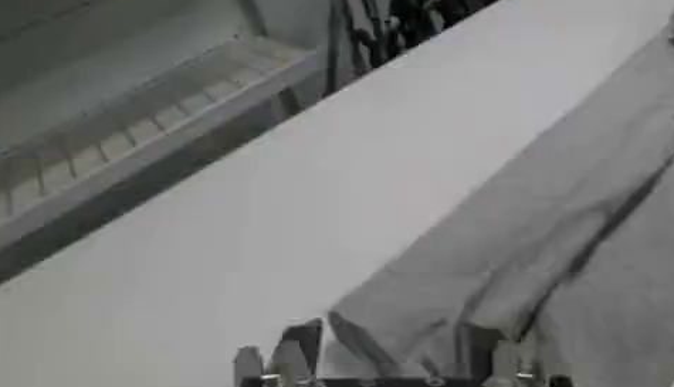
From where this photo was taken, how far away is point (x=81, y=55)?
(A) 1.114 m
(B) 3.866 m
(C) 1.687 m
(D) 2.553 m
A
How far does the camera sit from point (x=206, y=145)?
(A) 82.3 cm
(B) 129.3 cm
B
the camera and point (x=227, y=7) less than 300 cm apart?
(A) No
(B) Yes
B
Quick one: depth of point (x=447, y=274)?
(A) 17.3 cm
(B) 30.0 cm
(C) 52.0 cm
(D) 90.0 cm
B
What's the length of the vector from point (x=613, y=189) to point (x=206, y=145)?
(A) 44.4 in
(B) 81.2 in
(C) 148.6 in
A
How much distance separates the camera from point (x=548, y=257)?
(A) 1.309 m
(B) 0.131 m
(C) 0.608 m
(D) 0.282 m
D
